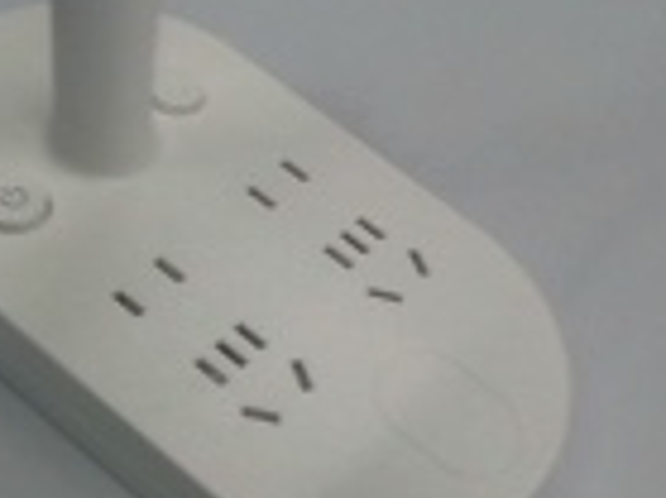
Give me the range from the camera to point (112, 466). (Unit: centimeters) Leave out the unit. 22.9
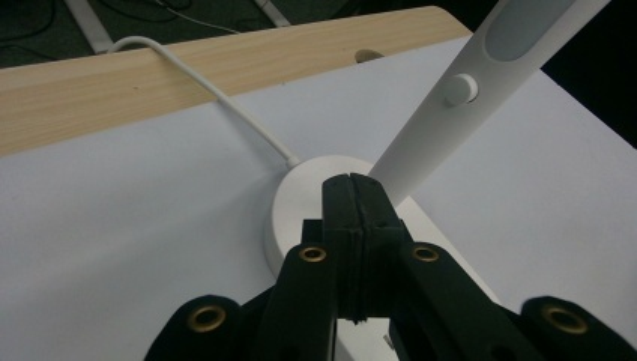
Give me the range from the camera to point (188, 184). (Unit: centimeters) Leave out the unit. 20.9
